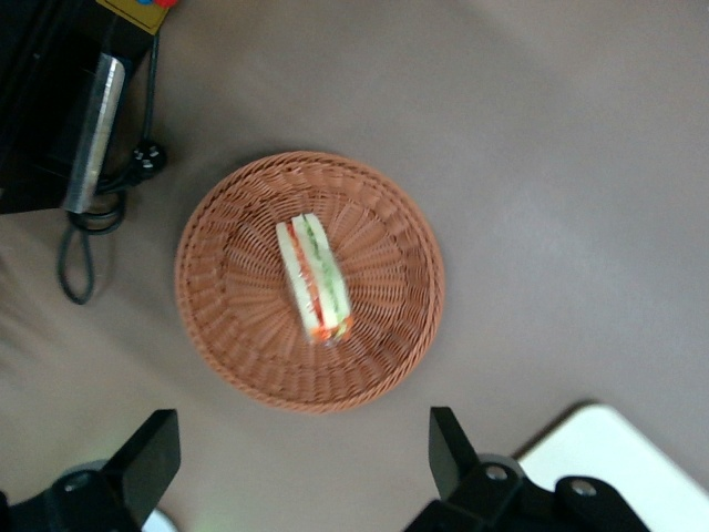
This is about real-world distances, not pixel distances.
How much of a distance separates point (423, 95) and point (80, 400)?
586mm

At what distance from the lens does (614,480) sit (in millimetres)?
554

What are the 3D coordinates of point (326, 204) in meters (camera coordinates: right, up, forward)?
(-0.035, 0.076, 0.484)

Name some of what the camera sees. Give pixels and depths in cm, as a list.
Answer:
- sandwich (314, 277): 42.6 cm

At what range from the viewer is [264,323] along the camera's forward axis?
1.706 feet

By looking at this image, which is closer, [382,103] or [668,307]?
[382,103]

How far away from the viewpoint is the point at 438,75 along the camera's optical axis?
46.0 centimetres

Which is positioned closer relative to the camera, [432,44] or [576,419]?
[432,44]

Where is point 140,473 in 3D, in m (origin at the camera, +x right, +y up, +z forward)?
(-0.061, -0.056, 0.119)

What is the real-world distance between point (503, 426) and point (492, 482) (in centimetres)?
49.9

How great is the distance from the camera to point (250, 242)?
0.500 meters

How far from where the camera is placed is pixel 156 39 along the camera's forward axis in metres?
0.464

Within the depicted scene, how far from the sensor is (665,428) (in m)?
0.537

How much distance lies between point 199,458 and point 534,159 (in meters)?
0.572

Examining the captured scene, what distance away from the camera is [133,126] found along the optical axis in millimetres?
489

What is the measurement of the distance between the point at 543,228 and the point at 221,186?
35.9 centimetres

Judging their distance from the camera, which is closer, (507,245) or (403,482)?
(507,245)

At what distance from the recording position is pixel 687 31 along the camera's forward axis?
438mm
